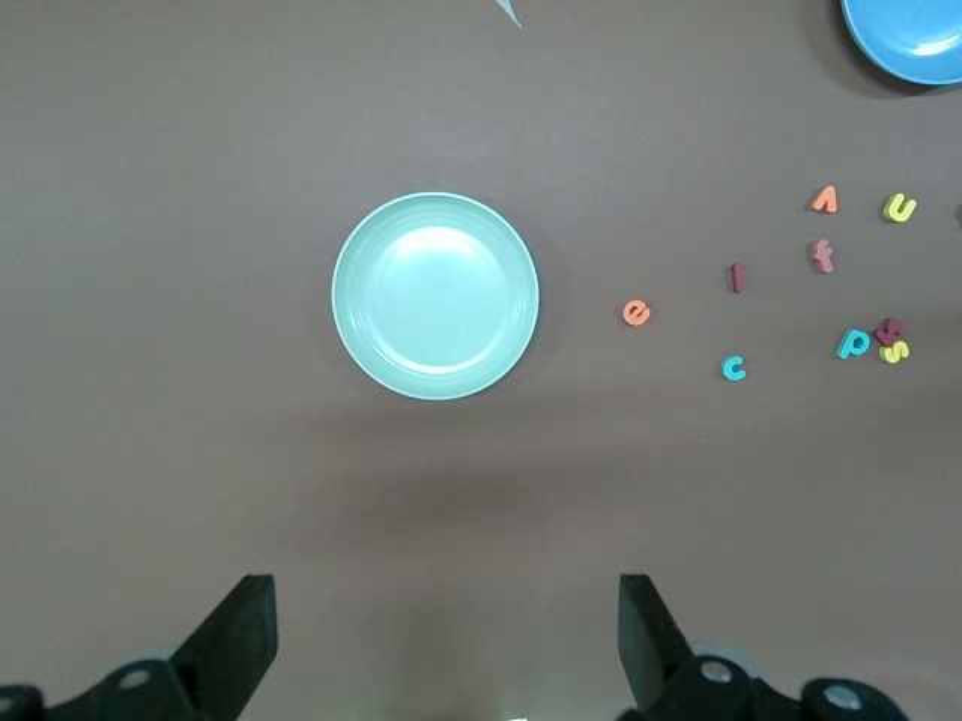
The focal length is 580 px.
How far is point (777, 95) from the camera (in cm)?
55.2
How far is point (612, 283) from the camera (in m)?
0.580
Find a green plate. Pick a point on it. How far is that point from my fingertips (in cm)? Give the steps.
Where the fingertips would meet: pixel (449, 587), depth ~ 16.4 cm
Green plate: pixel (436, 278), depth ~ 56.9 cm
Ahead = object depth - fingertip depth = 56.9 - 16.4 = 40.5 cm
Right of the fingertips ~ -3.8 cm
Down from the fingertips ~ -14.9 cm
Total distance = sqrt(ahead**2 + right**2 + down**2) = sqrt(40.5**2 + (-3.8)**2 + (-14.9)**2) = 43.3 cm
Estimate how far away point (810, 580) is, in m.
0.640
